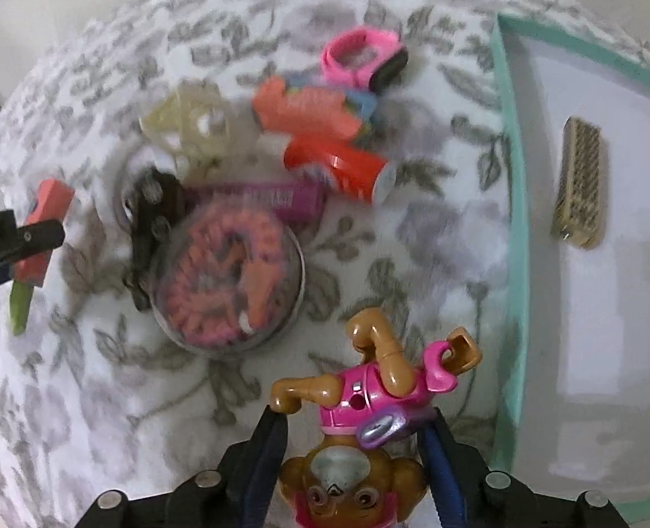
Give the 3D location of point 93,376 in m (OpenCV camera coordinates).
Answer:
(-0.144, 0.062, 0.169)

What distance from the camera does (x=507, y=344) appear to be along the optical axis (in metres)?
0.131

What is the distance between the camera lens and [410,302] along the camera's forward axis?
5.93 inches

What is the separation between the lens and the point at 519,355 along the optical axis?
0.108m

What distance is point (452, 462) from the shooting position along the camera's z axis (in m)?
0.073

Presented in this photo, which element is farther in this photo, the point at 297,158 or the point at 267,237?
the point at 297,158

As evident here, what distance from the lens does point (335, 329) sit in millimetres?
153

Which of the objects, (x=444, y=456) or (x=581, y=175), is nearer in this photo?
(x=444, y=456)

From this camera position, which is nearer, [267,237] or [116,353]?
[267,237]

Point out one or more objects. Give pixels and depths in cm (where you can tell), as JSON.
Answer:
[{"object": "orange toy blaster", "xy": [305, 111], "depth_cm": 17.2}, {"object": "pink ring", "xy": [357, 50]}, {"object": "teal-rimmed tray", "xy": [538, 153], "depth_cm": 16.2}, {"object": "round clear case", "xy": [231, 288]}, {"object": "floral blanket", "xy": [399, 243], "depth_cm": 16.1}, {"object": "tan block", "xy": [580, 190], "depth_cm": 13.5}]

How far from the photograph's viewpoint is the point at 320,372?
5.80 inches

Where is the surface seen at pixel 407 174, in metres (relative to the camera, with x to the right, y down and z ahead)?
(0.042, -0.047, 0.172)

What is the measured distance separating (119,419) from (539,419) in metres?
0.220

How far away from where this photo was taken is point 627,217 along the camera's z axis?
0.141m

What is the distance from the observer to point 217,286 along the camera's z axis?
0.142m

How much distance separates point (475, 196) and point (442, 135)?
4.3 centimetres

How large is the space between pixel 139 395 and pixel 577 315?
230mm

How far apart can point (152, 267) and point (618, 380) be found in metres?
0.236
